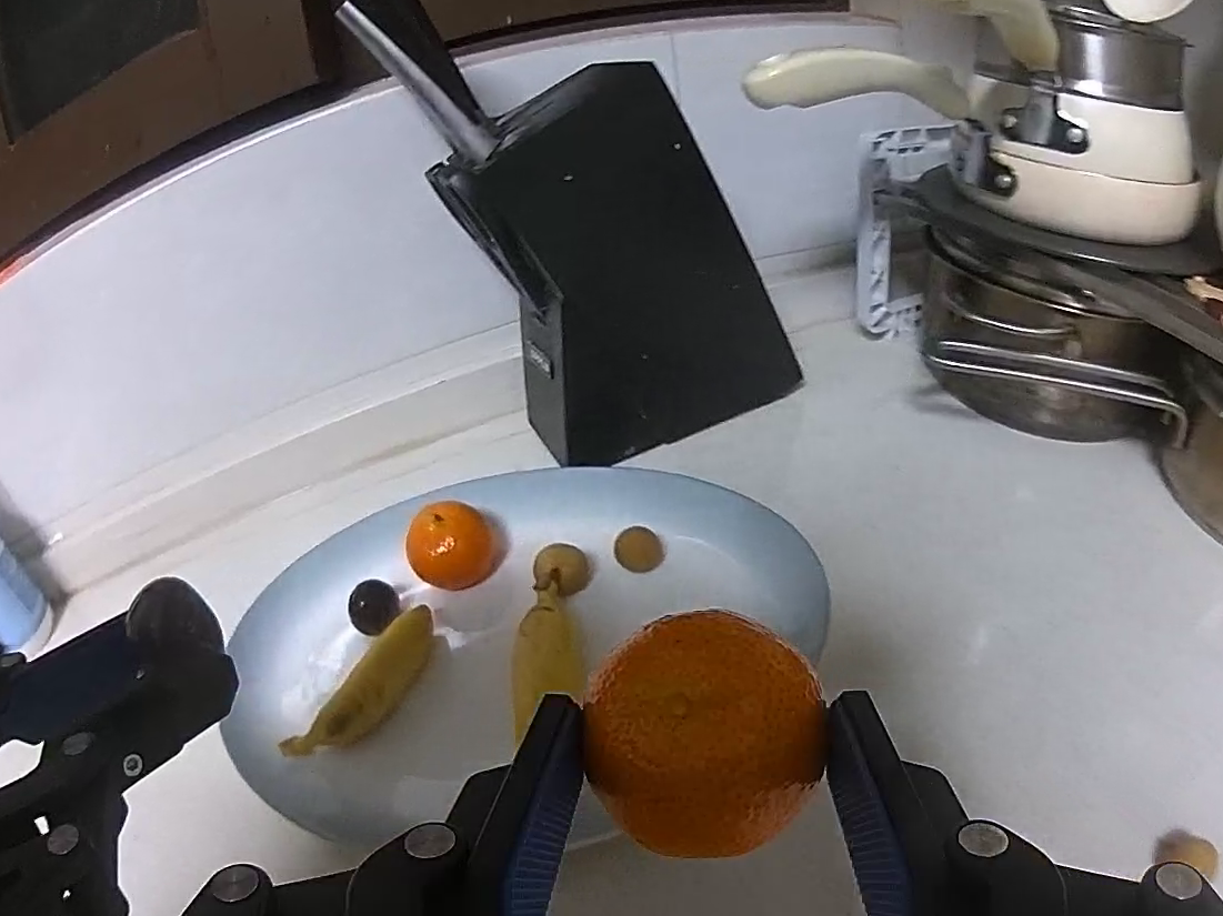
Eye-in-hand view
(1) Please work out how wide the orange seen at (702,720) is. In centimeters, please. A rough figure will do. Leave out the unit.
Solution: 4
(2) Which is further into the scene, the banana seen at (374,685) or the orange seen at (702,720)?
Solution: banana
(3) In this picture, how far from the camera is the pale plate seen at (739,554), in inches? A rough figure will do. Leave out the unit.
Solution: 13
